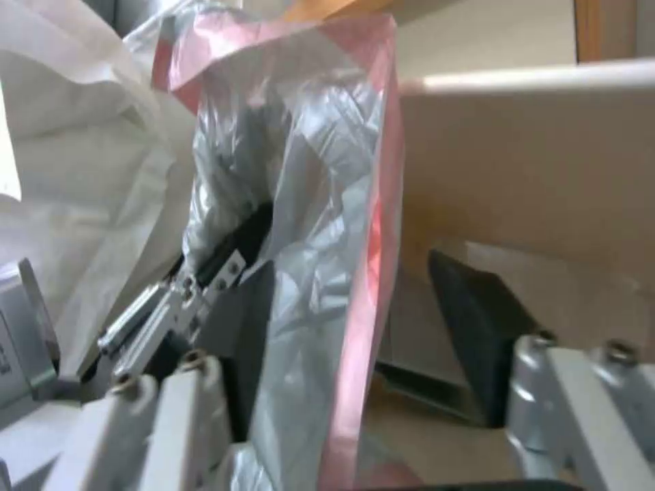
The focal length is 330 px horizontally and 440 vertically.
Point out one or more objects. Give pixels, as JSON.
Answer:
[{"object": "trash can wall", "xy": [532, 157]}]

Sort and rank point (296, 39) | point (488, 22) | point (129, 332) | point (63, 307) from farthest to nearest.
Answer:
point (63, 307)
point (488, 22)
point (129, 332)
point (296, 39)

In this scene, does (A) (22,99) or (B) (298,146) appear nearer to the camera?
(B) (298,146)

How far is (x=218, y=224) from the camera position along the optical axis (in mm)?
187

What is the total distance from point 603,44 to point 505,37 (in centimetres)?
6.4

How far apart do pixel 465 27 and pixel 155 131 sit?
32.1 cm

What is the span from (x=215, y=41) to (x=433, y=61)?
21.2 centimetres

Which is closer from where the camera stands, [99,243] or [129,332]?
[129,332]

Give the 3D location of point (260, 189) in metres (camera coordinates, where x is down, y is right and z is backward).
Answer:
(-0.024, -0.038, -0.190)

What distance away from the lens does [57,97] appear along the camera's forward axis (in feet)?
0.93

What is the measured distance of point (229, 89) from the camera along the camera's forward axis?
0.16 meters

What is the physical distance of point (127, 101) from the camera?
0.33 metres

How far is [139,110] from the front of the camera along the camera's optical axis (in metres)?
0.34

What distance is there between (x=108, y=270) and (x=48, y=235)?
0.190 feet

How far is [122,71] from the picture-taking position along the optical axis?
325 millimetres

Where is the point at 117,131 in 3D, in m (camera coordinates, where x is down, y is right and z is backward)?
(-0.089, -0.220, -0.344)

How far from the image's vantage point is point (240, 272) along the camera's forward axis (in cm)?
18.7

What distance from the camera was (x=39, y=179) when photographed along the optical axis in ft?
0.99
